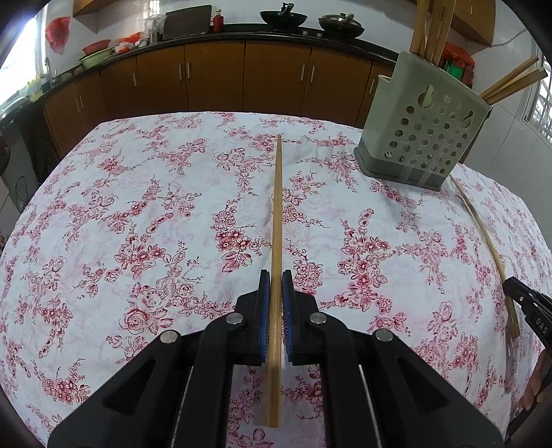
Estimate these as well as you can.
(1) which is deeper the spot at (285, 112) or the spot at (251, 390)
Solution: The spot at (285, 112)
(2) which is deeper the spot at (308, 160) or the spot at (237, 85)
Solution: The spot at (237, 85)
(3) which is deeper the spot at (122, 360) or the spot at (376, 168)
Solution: The spot at (376, 168)
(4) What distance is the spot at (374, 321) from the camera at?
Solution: 11.5 centimetres
